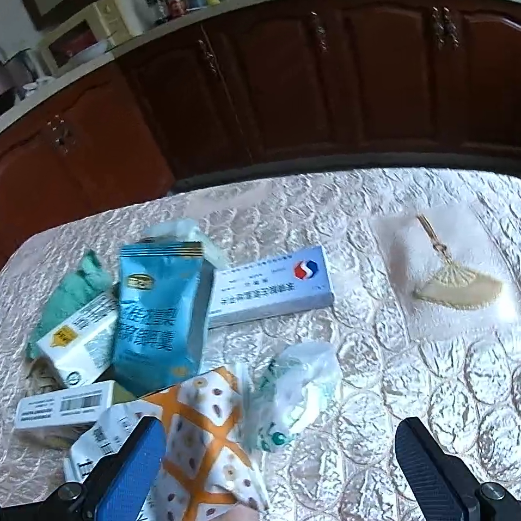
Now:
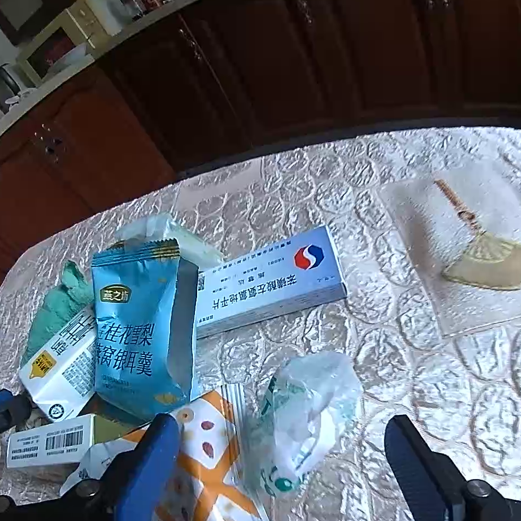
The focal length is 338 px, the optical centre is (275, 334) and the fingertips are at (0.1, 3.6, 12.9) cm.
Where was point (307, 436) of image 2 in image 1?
[298, 402]
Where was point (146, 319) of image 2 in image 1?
[169, 305]
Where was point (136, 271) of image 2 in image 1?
[162, 265]
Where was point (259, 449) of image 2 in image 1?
[258, 414]
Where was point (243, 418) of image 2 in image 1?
[247, 390]
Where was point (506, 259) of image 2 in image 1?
[468, 285]
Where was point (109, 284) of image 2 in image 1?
[135, 273]
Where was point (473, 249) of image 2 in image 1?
[442, 275]
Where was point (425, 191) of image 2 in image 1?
[408, 224]
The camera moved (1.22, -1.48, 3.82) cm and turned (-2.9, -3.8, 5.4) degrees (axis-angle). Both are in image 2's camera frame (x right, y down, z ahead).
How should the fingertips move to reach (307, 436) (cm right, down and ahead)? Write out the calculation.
Match in image 1: (298, 402)
Lens distortion: small
Corrected for the turn = (298, 402) rotated by (2.9, 3.8, -5.4) degrees = (326, 381)
Disparity in y = 381 − 436 = -55 px
Pixels from centre = 381 − 334 = 47 px
Depth = (focal length × move down − pixels from centre × move ahead) / disparity = (338 × (-1.48) − 47 × 3.82) / (-55) = (-500.24 − 179.54) / (-55) = -679.78 / (-55) = 12.4 cm
Right of the camera ≈ 1.2 cm
Down from the camera ≈ 3.9 cm
Offset = (right, down, depth) − fingertips = (1.2, 3.9, 12.4) − (0.1, 3.6, 12.9) = (1.1, 0.3, -0.5) cm
Between the fingers? yes
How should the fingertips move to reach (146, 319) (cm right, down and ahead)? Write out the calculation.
Match in image 1: (169, 305)
Lens distortion: small
Corrected for the turn = (169, 305) rotated by (2.9, 3.8, -5.4) degrees = (190, 297)
Disparity in x = 190 − 146 = 44 px
Pixels from centre = 190 − 275 = -85 px
Depth = (focal length × move right − pixels from centre × move ahead) / disparity = (338 × 1.22 − (-85) × 3.82) / 44 = (412.36 − (-324.7)) / 44 = 737.06 / 44 = 16.8 cm
Right of the camera ≈ -6.8 cm
Down from the camera ≈ -0.8 cm
Offset = (right, down, depth) − fingertips = (-6.8, -0.8, 16.8) − (0.1, 3.6, 12.9) = (-6.9, -4.4, 3.9) cm
Between the fingers? no
